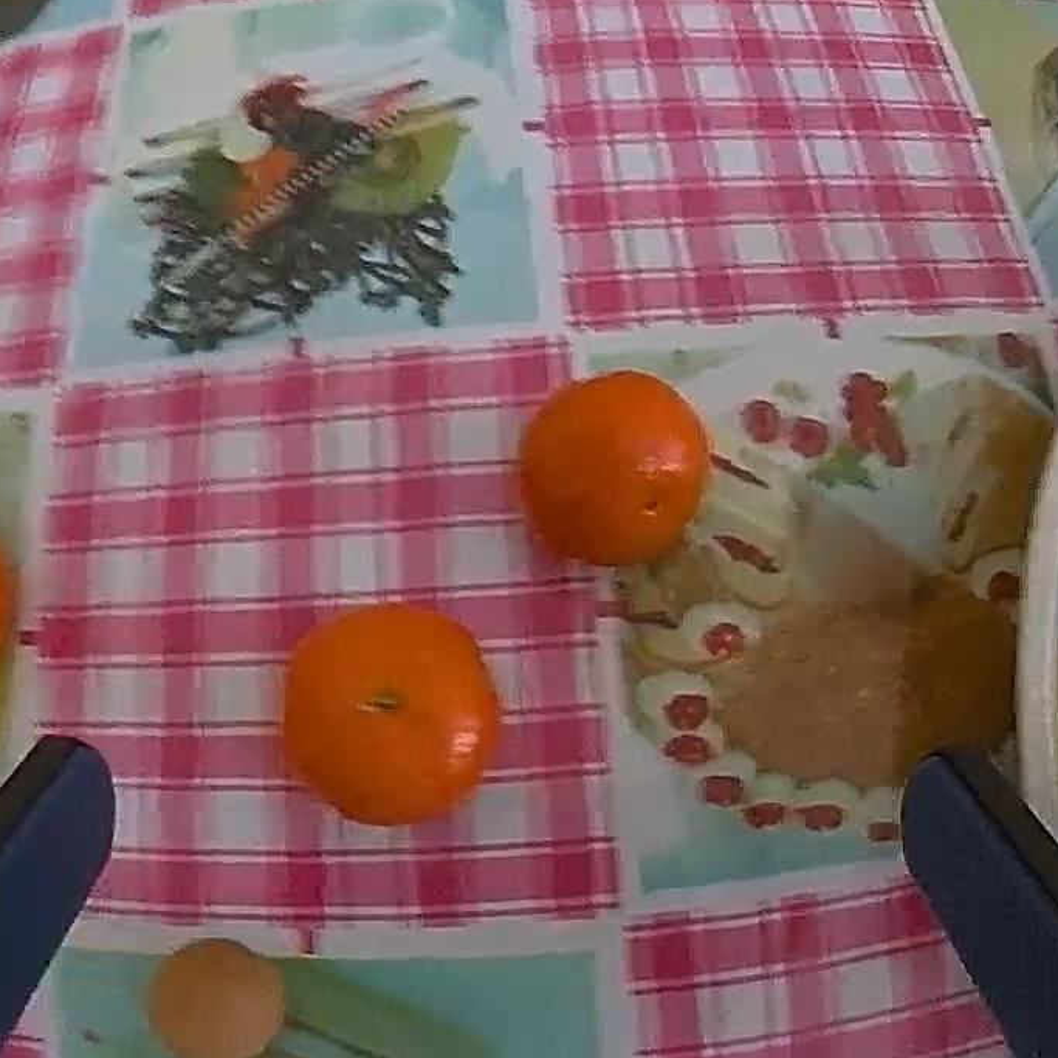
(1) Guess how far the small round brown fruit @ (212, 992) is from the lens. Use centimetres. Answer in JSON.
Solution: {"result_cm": 14.6}
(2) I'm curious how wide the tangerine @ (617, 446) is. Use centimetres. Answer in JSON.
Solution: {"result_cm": 3.4}
